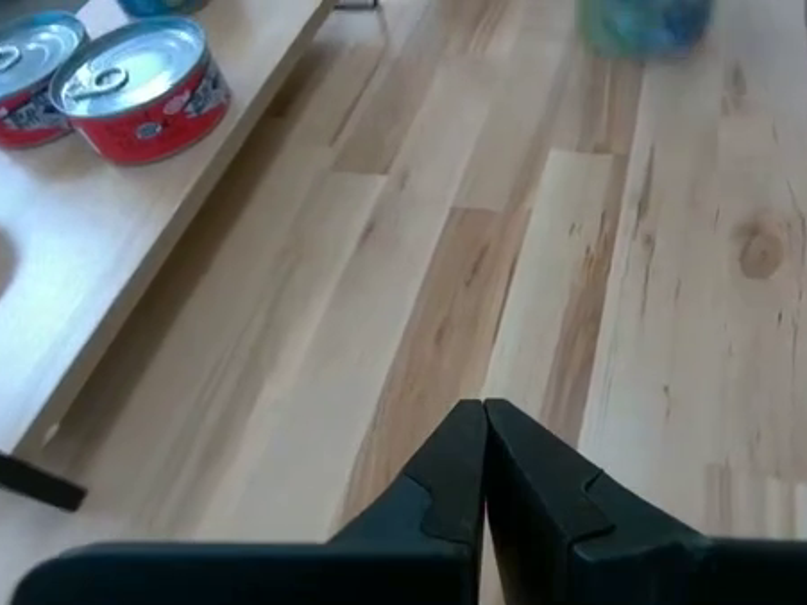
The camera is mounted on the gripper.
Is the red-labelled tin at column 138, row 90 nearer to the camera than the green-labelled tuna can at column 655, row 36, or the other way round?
the red-labelled tin
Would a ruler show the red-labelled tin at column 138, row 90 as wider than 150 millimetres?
no
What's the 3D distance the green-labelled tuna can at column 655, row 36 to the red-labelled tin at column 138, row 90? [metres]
0.301 metres
